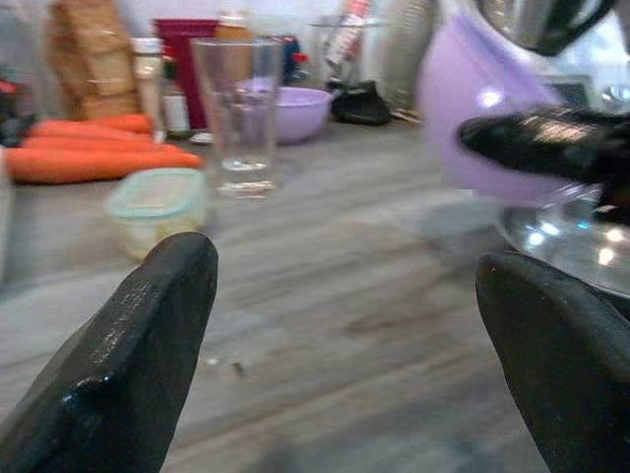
Prompt: the surface at 270,170 or the surface at 238,269 nearer to camera
Response: surface at 238,269

Prompt: Estimate the real-world distance between the surface at 256,300 and the surface at 45,288. Answer in centimeters.
Response: 14.5

Prompt: Could you check if the surface at 256,300 is closer to the camera than 20 centimetres? Reply YES or NO.
Response: NO.

Prompt: What depth would a depth sensor at the camera report for the surface at 88,182 in centimeters?
Response: 42.6

Prompt: Report the depth value at the surface at 219,192. Answer in centimeters.
Response: 41.2

Prompt: Using depth, how far is the surface at 408,289 from the surface at 219,192 in centimeters?
Response: 23.0

Prompt: Where along the depth axis is the surface at 45,288, counting from the camera in centimeters?
Response: 26.8

